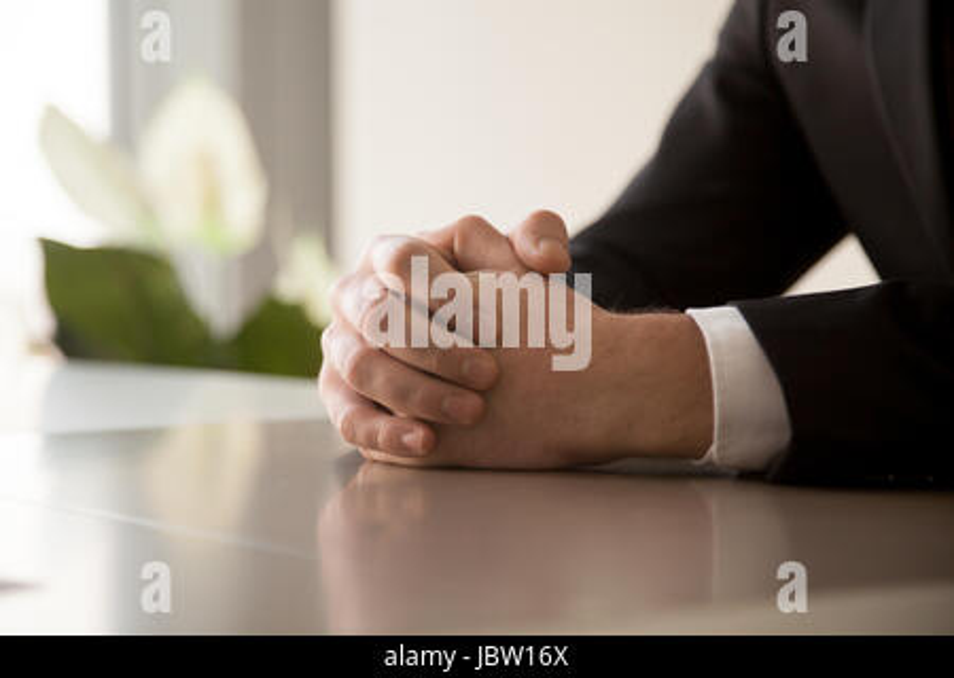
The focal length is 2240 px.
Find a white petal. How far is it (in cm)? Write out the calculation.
Position in the image: (204, 170)
Edge pixels: (183, 83), (223, 253)
Apparent span = sqrt((223 - 183)**2 + (253 - 83)**2) = 175 px
True span ~ 12.8 cm
Distance = focal length * true span / apparent span = 2240 * 12.8 / 175 = 163.8 cm
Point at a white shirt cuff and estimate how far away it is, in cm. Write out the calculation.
Position in the image: (740, 395)
Edge pixels: (723, 306), (757, 469)
Apparent span = sqrt((757 - 723)**2 + (469 - 306)**2) = 167 px
True span ~ 7.1 cm
Distance = focal length * true span / apparent span = 2240 * 7.1 / 167 = 95.2 cm
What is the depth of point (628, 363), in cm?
96.1
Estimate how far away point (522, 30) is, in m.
2.005
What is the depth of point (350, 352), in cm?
101.1
